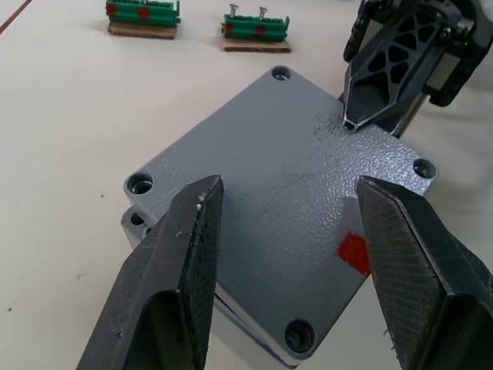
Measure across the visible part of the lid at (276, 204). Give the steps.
Physical span ≈ 6.9 cm
Edges: (182, 137), (368, 270)
Span in the image = √((368 − 182)² + (270 − 137)²) = 229 px
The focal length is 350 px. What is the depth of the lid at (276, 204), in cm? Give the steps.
Distance from the camera = focal length × physical span / span in the image = 350 × 6.9 / 229 = 10.5 cm
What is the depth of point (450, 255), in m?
0.062
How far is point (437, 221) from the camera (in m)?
0.070
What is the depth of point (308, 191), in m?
0.108
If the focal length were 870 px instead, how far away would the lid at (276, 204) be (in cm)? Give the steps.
Distance from the camera = focal length × physical span / span in the image = 870 × 6.9 / 229 = 26.2 cm
